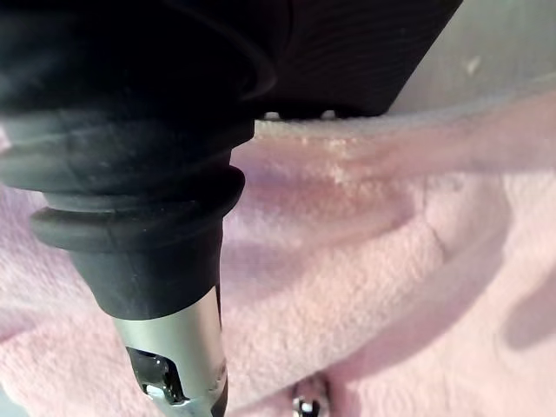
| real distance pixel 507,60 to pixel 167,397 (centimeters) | 21.7 |
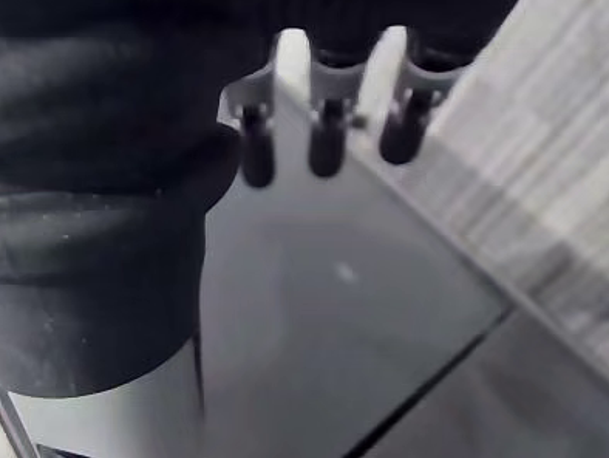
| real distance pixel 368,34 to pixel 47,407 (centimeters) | 8.0 |
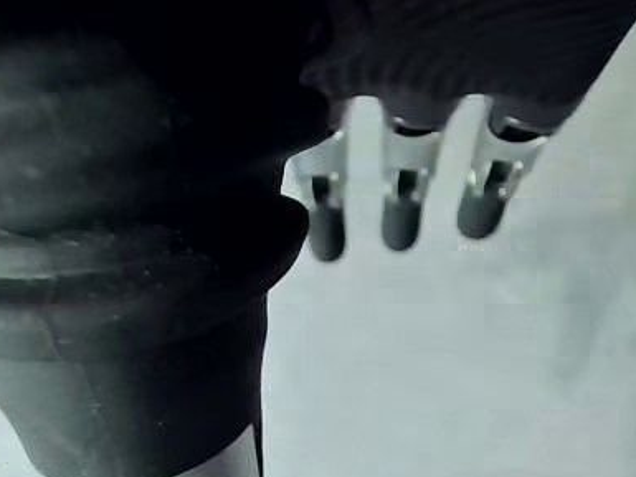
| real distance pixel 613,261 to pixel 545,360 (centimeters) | 10.2 |
